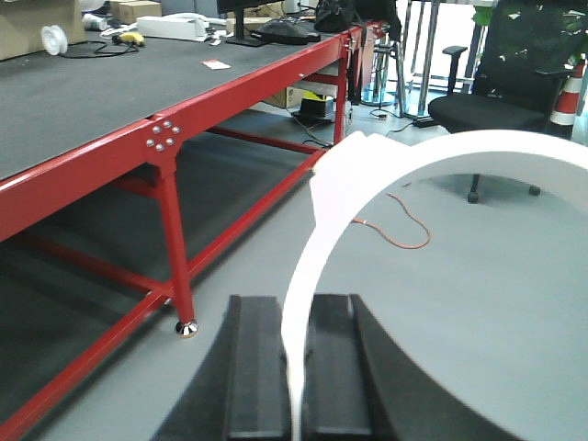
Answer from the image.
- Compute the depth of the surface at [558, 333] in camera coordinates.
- Somewhere near 153.6 cm.
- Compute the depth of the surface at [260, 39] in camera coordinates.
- Somewhere near 198.4 cm.
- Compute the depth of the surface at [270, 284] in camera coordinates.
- Somewhere near 176.1 cm.
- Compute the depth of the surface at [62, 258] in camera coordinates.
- Somewhere near 182.6 cm.
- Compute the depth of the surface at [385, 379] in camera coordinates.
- Somewhere near 7.9 cm.
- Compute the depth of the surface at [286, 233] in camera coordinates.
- Somewhere near 205.8 cm.
